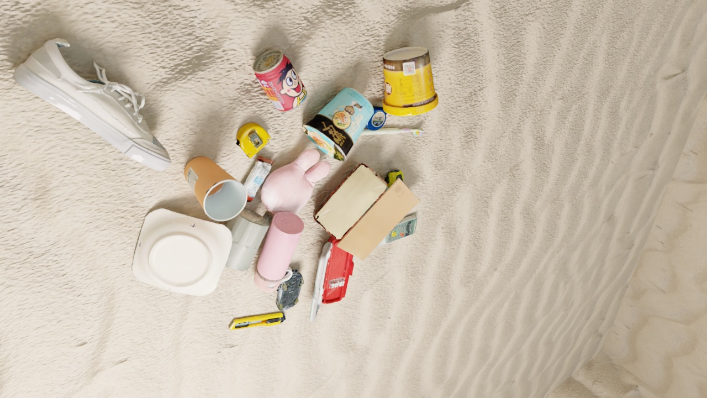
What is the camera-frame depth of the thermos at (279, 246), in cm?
107.7
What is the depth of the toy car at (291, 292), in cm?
120.1
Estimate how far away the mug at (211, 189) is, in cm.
89.0
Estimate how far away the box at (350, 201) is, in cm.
112.1
